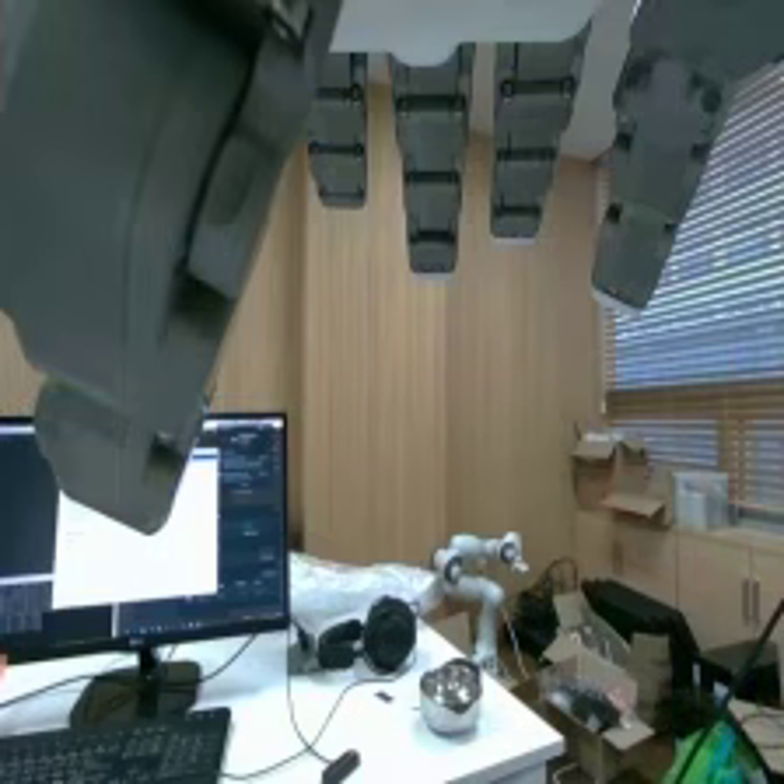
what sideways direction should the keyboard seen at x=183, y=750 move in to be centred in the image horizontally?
right

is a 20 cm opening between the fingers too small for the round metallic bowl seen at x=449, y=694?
no

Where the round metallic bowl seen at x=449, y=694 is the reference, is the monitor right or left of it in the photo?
left

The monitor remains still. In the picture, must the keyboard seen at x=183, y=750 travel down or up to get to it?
up

